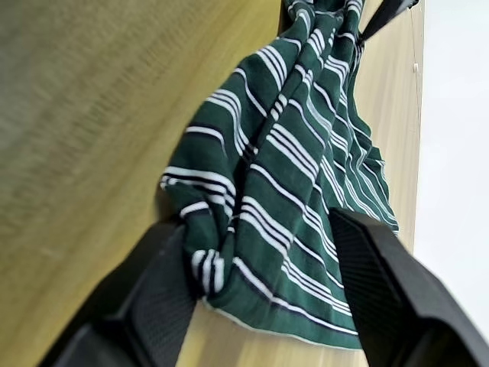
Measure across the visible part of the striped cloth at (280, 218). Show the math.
Real size ≈ 17.1 cm
Opposite edges: (254, 53), (300, 339)
Apparent size = √((300 − 254)² + (339 − 53)²) = 290 px
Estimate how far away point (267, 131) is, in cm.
11.1
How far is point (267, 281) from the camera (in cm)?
9.2
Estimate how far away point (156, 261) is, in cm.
6.3
